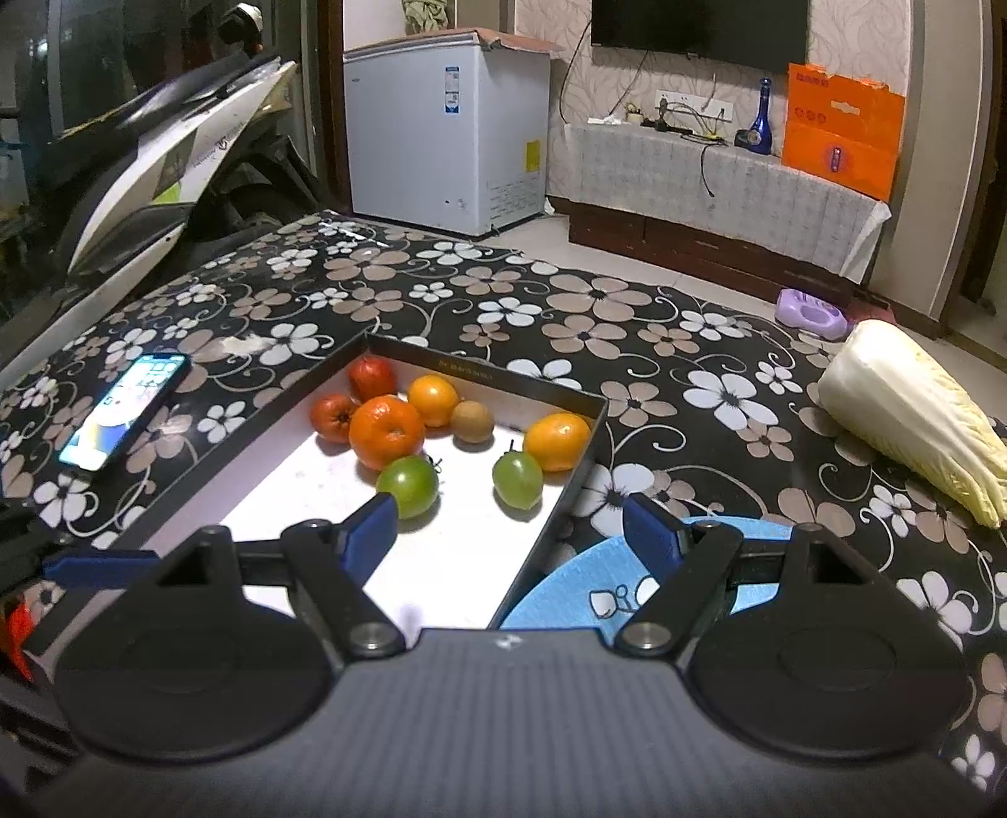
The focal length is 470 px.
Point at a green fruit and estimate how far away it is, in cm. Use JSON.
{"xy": [410, 481], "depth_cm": 22.4}
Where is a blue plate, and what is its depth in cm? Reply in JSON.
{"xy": [599, 589], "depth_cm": 18.4}
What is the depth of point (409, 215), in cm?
197.6
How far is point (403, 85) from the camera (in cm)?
161.8
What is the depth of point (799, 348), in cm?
38.9
